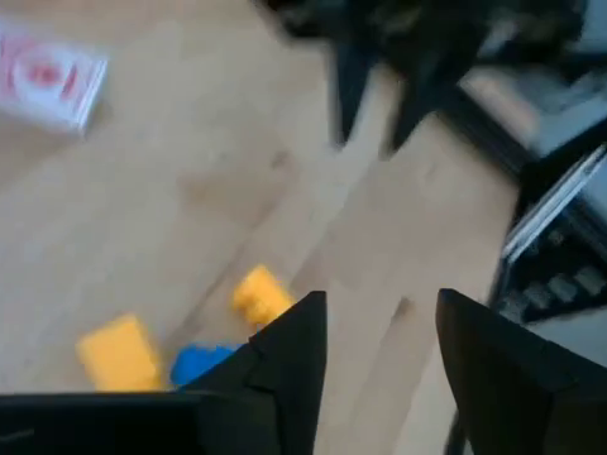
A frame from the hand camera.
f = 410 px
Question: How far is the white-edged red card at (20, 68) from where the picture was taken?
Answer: About 29.5cm.

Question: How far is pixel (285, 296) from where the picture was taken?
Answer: About 29.3cm.

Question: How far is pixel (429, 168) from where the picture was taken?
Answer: About 46.1cm.

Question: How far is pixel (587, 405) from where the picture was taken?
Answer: About 4.6cm.

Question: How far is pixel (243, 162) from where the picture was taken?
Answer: About 36.1cm.

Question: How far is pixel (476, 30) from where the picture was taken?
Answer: About 19.7cm.

